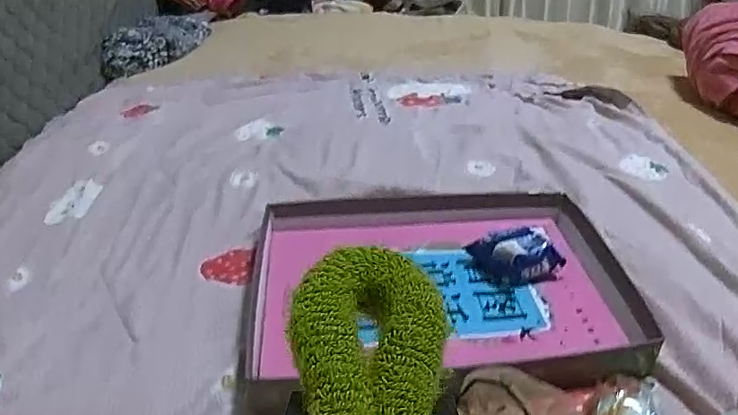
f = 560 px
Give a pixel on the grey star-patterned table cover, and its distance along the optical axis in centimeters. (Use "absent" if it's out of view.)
absent
Report the depth value at the small blue snack packet. (Use "absent" if it's out of view.)
46.1 cm.
Does this frame include the lilac strawberry-print cover? Return a boolean.
True
